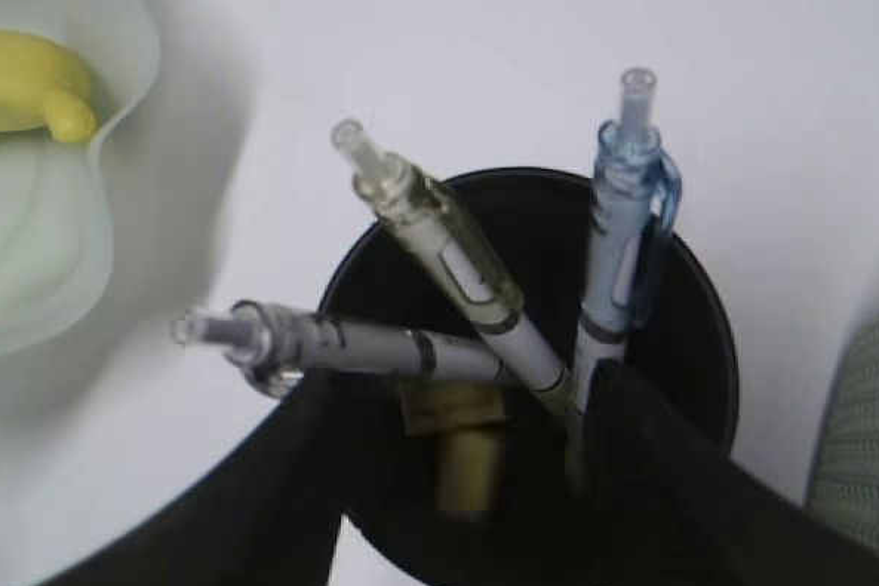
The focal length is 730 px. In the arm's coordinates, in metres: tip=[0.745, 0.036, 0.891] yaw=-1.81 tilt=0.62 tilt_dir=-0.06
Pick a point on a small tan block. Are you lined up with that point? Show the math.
Small tan block: pixel (463, 438)
Going straight down, the gripper lands at: (494, 416)
Error right in the picture ≈ -0.008 m
Error up in the picture ≈ -0.006 m
Picture right, in the arm's axes = (cos(yaw), sin(yaw)) = (cos(-1.81), sin(-1.81)) = (-0.237, -0.972)
Picture up, in the arm's axes = (-sin(yaw), cos(yaw)) = (0.972, -0.237)
Move = error right * picture right + error up * picture up = -0.008 * (-0.237, -0.972) + (-0.006) * (0.972, -0.237) = (-0.004, 0.009) m
New position = tip + move = (0.745, 0.036) + (-0.004, 0.009) = (0.741, 0.045) m
Distance to move = sqrt((-0.004)^2 + 0.009^2) = 0.010 m
Lined up (within 0.02 m)? 0.010 < 0.02, so yes
